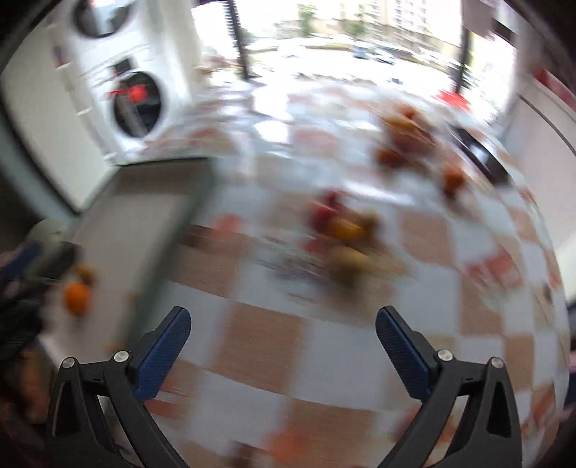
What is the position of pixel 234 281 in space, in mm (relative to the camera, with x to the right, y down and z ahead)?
(-41, 30, 182)

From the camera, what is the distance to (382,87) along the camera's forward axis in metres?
0.424

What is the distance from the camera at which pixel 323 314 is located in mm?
159

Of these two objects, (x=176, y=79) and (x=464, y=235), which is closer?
(x=464, y=235)

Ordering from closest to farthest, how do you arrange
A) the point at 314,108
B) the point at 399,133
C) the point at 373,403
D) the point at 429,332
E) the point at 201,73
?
the point at 373,403
the point at 429,332
the point at 399,133
the point at 314,108
the point at 201,73

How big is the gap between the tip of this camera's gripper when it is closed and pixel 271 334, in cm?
4.0

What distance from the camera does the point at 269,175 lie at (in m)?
0.251

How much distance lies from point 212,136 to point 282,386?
36.5cm

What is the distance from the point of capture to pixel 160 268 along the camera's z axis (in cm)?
18.2

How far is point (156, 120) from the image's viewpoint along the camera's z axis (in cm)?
119.3

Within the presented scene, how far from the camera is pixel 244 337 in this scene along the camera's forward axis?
155mm

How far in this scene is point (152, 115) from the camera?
3.756 feet

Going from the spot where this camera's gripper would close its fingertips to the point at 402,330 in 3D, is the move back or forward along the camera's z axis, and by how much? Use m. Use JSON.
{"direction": "back", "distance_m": 0.047}

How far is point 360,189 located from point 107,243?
0.316 m

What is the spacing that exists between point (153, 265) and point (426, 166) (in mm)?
339

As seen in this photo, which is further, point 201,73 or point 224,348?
point 201,73

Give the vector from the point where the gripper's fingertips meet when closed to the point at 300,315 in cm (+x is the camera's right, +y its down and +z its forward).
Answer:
(1.2, 1.5, 3.1)

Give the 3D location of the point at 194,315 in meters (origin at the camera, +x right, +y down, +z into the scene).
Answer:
(-0.074, 0.057, 0.168)

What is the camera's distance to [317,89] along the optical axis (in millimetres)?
414

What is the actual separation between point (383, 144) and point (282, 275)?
22.6 cm

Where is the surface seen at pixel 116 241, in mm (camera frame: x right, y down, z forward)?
(-208, -6, 221)

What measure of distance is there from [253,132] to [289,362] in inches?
12.55

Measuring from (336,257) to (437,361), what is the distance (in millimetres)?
110

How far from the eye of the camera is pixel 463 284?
0.496 ft

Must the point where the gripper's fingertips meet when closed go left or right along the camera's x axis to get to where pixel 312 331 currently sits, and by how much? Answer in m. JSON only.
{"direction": "right", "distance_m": 0.021}

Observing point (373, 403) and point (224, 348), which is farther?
point (224, 348)

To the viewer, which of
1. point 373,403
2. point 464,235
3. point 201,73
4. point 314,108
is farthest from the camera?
point 201,73
